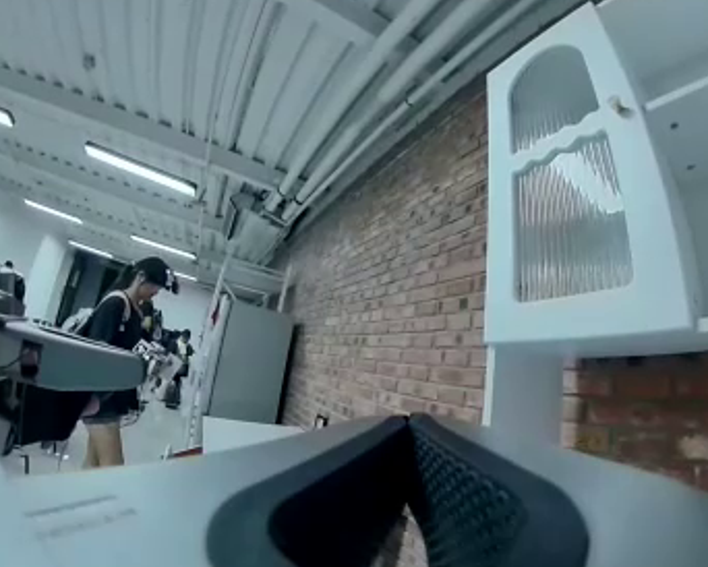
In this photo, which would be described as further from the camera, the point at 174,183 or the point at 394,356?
the point at 174,183

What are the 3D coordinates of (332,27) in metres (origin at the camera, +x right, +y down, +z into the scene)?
(-0.154, -1.252, 1.277)

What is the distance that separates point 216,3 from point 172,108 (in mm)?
1229

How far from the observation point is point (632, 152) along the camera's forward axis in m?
0.289

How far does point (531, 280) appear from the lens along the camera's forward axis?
1.365 ft

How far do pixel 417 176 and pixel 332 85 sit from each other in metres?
1.025

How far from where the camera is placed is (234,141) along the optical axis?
2.719 meters

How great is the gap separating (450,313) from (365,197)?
1221 mm

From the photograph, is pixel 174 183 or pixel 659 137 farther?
pixel 174 183

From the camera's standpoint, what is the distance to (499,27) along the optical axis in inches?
36.20

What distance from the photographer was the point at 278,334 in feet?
7.847

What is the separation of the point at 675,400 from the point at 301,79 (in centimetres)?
240.3

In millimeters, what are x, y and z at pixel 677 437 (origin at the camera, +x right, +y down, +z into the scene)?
(560, 296, 348)

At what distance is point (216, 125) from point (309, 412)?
2.432 meters

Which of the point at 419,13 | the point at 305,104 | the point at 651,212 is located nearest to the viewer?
the point at 651,212

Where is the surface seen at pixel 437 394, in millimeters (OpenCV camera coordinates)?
(265, 366, 968)

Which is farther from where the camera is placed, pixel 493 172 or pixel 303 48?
pixel 303 48

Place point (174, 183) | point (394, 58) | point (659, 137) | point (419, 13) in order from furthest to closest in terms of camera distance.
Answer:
point (174, 183) → point (394, 58) → point (419, 13) → point (659, 137)

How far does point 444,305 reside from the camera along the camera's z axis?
3.436 feet

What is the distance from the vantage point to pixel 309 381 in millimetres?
2030

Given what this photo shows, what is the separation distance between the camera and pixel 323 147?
2.081 m

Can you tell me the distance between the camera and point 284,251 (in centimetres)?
396.5

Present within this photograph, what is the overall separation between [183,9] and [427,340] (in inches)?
91.03
